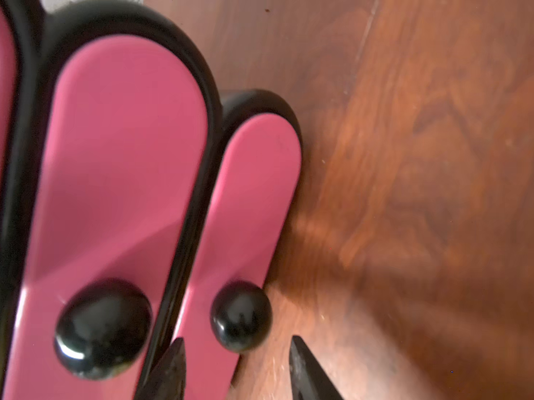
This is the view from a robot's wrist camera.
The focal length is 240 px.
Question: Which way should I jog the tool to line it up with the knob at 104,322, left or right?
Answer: left

